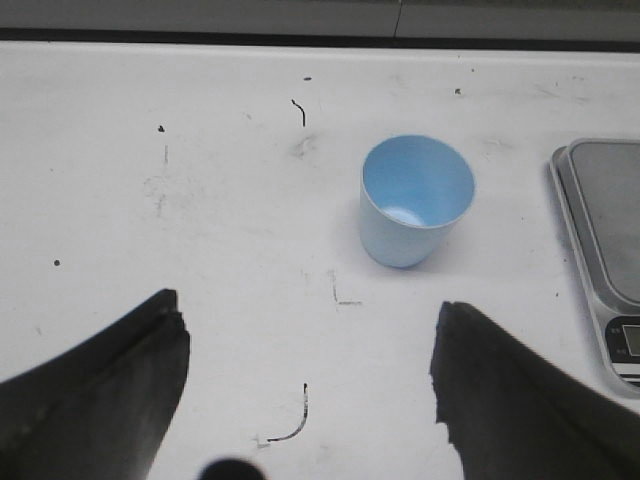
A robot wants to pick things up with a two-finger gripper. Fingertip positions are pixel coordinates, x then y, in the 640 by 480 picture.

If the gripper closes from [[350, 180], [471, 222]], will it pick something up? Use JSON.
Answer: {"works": true}

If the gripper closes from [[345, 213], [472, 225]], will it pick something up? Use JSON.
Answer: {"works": true}

